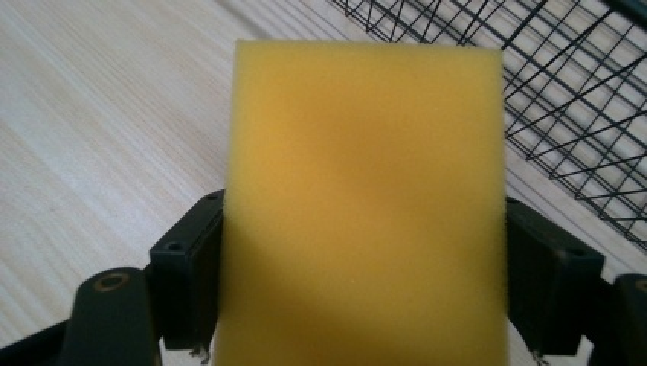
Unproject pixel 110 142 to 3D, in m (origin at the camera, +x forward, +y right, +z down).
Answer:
(0.152, -0.098, -0.018)

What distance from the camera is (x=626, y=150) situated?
14.7 cm

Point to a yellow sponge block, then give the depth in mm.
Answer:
[366,206], 75 mm

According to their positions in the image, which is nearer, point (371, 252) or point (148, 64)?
point (371, 252)

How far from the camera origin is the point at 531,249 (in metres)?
0.070

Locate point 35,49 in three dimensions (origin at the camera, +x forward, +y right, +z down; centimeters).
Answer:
(16.1, -14.0, -6.5)

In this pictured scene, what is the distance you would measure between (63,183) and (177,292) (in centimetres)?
12.4

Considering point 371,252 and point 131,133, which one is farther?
point 131,133

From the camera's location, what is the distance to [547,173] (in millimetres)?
147

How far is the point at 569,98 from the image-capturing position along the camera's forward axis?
0.152 m

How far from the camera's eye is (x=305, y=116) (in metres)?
0.076

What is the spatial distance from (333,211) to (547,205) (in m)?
0.118

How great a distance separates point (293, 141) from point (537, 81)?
0.453 ft

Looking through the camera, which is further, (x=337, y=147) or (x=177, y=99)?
(x=177, y=99)

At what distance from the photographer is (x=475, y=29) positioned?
15.7 cm

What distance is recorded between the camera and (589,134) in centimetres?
13.6

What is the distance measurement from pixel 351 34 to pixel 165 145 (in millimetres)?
103

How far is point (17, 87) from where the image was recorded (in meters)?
0.157
